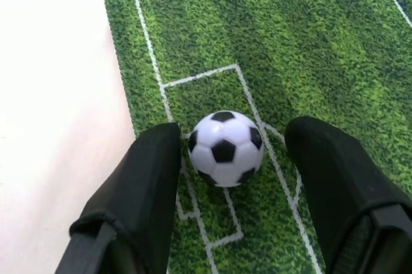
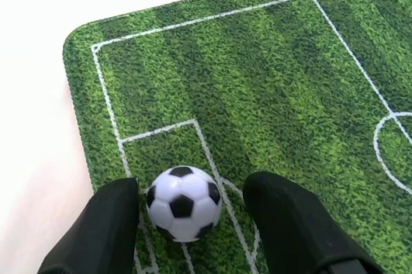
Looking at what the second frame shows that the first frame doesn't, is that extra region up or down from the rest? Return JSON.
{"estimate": "up"}

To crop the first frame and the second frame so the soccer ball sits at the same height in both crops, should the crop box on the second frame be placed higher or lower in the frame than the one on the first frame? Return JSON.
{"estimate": "lower"}

